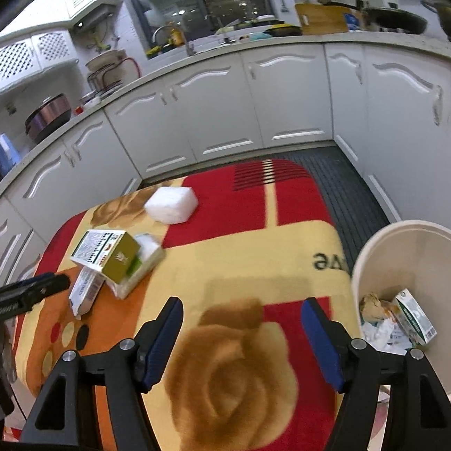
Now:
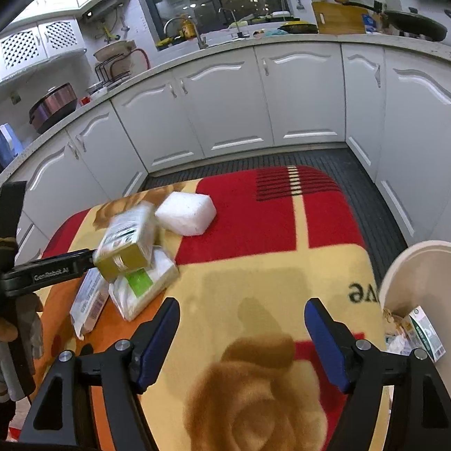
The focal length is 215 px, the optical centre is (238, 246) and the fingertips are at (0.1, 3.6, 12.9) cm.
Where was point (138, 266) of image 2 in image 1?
[130, 253]
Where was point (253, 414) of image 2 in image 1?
[226, 374]
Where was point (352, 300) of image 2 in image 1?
[317, 267]
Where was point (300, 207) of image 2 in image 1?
[271, 192]
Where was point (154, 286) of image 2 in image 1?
[143, 266]
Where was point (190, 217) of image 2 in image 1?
[174, 207]
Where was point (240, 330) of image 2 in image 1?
[214, 298]
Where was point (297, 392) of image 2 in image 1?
[266, 350]
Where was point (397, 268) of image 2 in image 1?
[373, 247]
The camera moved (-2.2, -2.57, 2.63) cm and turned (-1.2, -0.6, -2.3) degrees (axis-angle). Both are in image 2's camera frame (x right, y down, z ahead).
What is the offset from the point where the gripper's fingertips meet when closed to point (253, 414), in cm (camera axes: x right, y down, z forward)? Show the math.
In image 1: (226, 374)
Lens distortion: too large to triangulate
Depth ≈ 11.7 cm
Right of the camera ≈ 1.1 cm
Down from the camera ≈ 11.8 cm
From the fingertips = (right, down, depth) - fingertips = (1.1, 11.8, 11.7) - (0.1, 3.6, 12.9) = (1.0, 8.2, -1.2) cm
Between the fingers? no
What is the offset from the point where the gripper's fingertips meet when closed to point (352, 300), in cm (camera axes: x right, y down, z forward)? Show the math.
In image 1: (317, 267)
Lens distortion: too large to triangulate
Depth ≈ 15.2 cm
Right of the camera ≈ 9.2 cm
Down from the camera ≈ 4.3 cm
From the fingertips = (right, down, depth) - fingertips = (9.2, 4.3, 15.2) - (0.1, 3.6, 12.9) = (9.1, 0.7, 2.3) cm
Between the fingers? no
